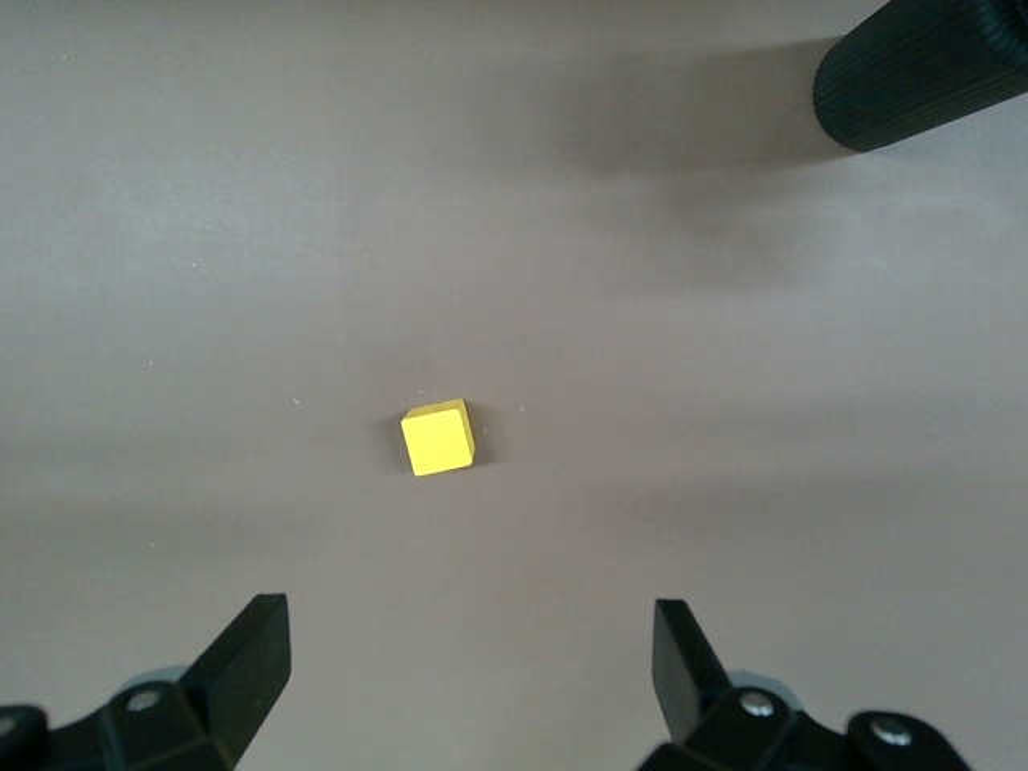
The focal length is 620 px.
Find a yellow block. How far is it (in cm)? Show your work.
Position in the image: (437, 429)
Endpoints: (431, 406), (445, 470)
Apparent size = √((445 − 431)² + (470 − 406)²) = 66 px
Physical size ≈ 5.4 cm
Distance = focal length × physical size / apparent size = 620 × 5.4 / 66 = 50.7 cm
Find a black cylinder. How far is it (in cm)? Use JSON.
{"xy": [926, 63], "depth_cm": 37.7}
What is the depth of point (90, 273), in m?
0.53
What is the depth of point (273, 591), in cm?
58.1
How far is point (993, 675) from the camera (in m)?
0.60
